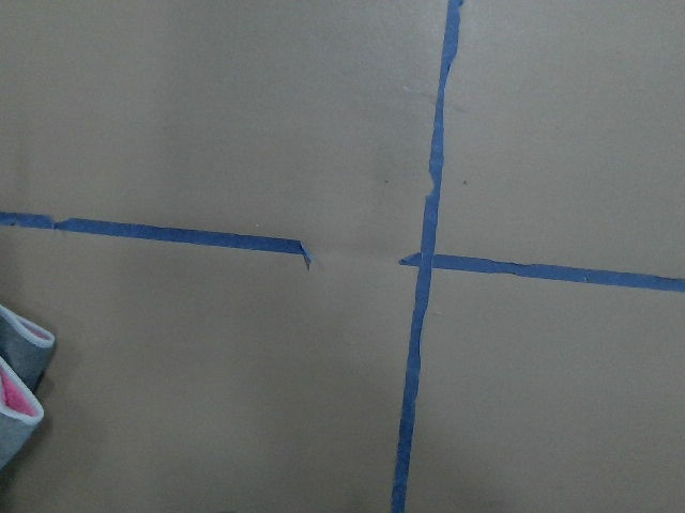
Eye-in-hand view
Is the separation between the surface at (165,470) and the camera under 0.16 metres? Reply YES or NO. NO
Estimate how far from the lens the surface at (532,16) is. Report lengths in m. 0.345 metres
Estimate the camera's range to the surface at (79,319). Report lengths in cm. 36.0 centimetres
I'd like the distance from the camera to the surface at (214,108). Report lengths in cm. 35.1 centimetres
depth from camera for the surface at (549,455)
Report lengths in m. 0.358 metres
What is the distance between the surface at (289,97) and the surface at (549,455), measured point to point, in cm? 31.8 centimetres
